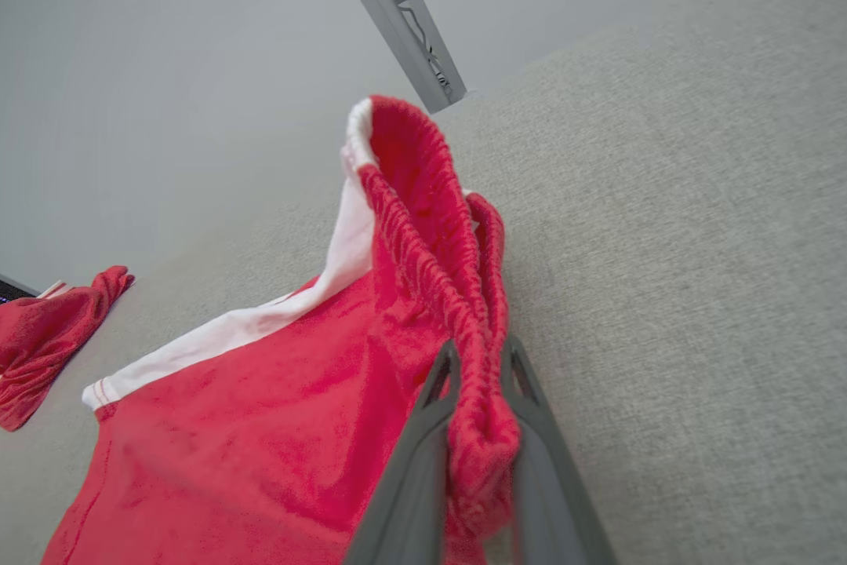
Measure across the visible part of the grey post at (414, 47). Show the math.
Actual size ≈ 6.5 cm
Edges: (397, 58), (438, 33)
Size in pixels = √((438 − 397)² + (58 − 33)²) = 48 px
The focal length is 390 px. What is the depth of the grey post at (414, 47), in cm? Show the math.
Depth = focal length × actual size / size in pixels = 390 × 6.5 / 48 = 52.8 cm
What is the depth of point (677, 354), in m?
0.124
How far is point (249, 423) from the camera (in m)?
0.172
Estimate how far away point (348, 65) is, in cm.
52.6
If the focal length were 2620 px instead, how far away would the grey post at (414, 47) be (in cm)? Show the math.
Depth = focal length × actual size / size in pixels = 2620 × 6.5 / 48 = 354.8 cm
